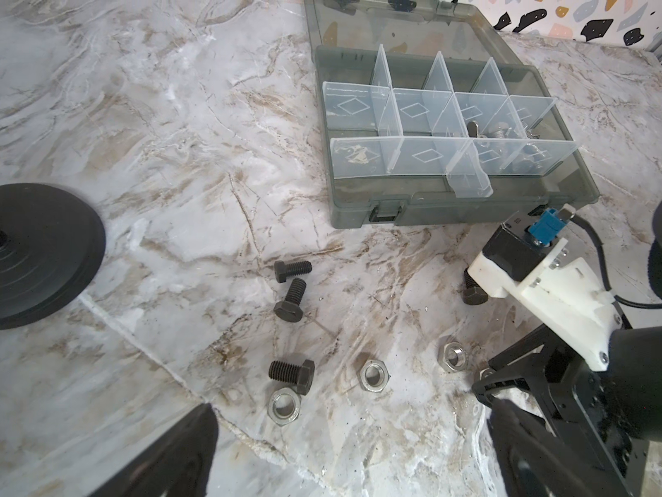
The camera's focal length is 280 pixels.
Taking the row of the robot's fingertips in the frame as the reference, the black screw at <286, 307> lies above it.
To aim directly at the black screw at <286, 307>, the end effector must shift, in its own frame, down.
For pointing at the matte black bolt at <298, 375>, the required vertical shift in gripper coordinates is down.
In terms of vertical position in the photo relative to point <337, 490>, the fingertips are further up.
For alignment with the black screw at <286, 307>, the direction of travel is left.
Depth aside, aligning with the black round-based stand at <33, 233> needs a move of 25.3 centimeters to the left and 0.6 centimeters up.
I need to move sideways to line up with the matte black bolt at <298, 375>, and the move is 4.4 centimeters to the left.
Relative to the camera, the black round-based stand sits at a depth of 21.9 centimeters.
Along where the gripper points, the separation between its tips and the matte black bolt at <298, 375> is 9.3 centimeters.
